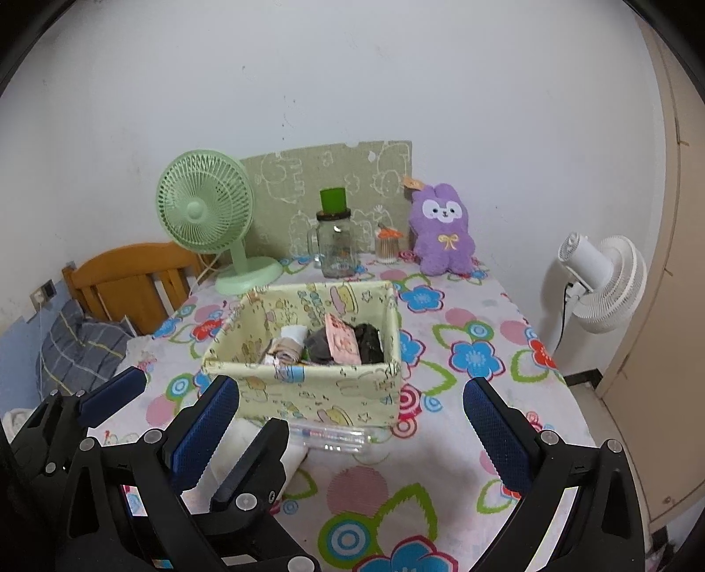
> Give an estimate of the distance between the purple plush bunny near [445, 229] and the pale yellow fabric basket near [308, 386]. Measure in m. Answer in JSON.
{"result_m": 0.441}
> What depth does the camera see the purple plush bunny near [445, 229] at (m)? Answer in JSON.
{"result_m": 0.528}
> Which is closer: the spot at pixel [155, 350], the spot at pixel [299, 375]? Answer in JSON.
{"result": "spot at pixel [299, 375]"}
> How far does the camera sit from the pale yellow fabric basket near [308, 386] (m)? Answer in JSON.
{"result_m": 0.235}
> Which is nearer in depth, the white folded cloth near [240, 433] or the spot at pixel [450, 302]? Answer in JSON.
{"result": "white folded cloth near [240, 433]"}
